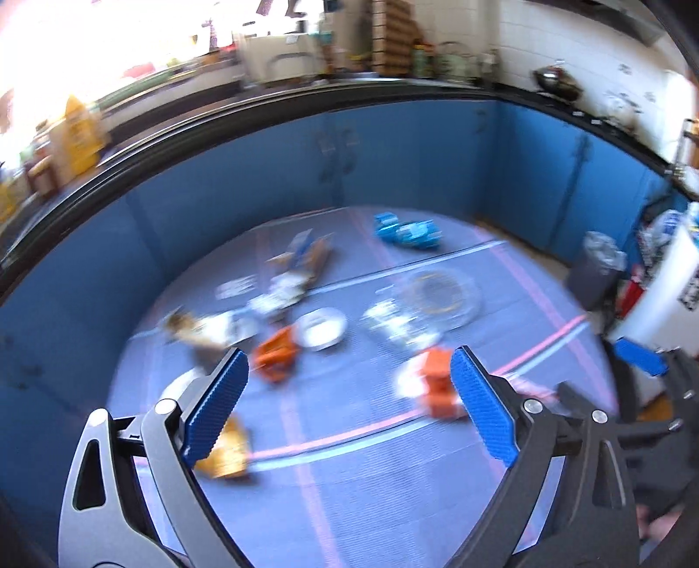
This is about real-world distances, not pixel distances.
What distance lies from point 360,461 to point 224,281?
268 mm

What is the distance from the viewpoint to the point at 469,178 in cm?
104.9

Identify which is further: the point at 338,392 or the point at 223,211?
the point at 223,211

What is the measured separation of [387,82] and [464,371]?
0.688m

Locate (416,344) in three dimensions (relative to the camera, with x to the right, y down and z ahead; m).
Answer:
(0.066, 0.061, 0.250)

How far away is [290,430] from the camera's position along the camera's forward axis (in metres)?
0.198

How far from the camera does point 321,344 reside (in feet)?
0.821

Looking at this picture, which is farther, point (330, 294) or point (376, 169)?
point (376, 169)

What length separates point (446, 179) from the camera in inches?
35.30

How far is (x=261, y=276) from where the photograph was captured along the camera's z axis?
0.329 metres

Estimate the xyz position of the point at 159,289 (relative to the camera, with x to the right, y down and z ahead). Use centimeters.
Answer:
(-31.3, 1.5, 36.6)

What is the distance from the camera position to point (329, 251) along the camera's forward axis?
356 mm

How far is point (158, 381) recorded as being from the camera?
0.224m

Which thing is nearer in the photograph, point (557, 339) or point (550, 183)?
point (557, 339)

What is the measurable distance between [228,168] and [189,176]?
0.065 meters

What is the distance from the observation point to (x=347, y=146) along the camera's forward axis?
51.6 cm

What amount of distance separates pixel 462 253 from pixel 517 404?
30.3cm

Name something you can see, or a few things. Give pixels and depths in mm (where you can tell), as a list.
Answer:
- clear plastic plate (441, 293)
- white lid (321, 328): 266 mm
- orange wrapper (278, 356): 233 mm
- yellow snack bag (227, 450): 174 mm
- blue wrapper (406, 232): 341 mm
- red-and-white carton (435, 385): 199 mm
